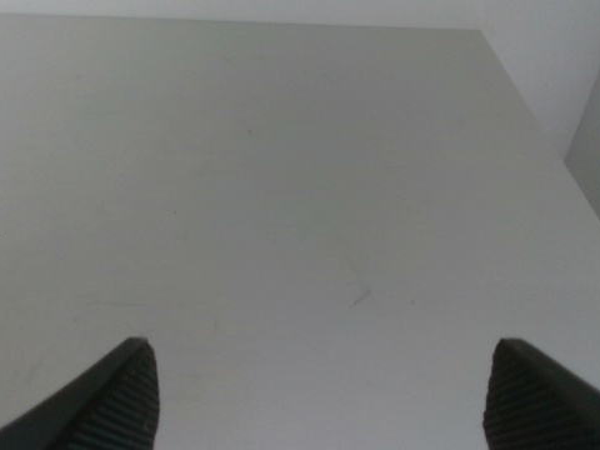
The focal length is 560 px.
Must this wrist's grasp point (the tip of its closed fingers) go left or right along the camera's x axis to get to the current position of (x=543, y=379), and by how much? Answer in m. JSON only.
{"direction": "right", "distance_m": 0.036}

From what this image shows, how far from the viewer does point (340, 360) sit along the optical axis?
0.28m

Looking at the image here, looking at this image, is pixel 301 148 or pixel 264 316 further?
pixel 301 148

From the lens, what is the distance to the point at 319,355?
0.908ft

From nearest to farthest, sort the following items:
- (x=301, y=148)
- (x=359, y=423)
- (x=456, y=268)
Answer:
1. (x=359, y=423)
2. (x=456, y=268)
3. (x=301, y=148)

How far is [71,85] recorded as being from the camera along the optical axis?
0.49 meters

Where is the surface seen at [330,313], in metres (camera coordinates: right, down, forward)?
(0.016, 0.047, 0.299)

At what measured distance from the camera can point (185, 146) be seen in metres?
0.42

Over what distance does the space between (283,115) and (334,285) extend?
7.82 inches

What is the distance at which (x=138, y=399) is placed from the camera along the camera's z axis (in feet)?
0.34

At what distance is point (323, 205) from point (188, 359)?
14.6 centimetres

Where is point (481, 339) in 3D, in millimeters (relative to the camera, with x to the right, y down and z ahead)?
(92, 58, 290)

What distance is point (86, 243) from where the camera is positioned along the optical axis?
1.092 feet

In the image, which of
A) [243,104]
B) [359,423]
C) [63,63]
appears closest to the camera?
[359,423]

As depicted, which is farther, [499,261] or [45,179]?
[45,179]

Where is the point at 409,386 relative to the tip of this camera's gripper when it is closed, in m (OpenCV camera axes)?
(0.046, 0.043, 0.146)

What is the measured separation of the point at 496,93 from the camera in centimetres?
51.7

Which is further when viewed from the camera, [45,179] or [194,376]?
[45,179]

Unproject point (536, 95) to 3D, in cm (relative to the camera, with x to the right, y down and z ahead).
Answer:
(28.3, -15.5, 68.6)

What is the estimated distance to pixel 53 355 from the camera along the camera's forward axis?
269 mm

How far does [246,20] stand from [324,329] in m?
0.43

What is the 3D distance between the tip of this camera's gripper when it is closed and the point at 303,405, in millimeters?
144

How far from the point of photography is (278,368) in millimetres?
269

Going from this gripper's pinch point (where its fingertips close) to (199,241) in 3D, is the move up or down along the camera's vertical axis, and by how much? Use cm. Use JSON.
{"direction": "up", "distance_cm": 2.3}

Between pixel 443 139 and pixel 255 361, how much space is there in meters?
0.26

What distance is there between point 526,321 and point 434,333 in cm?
5.1

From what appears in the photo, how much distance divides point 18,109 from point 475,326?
1.261ft
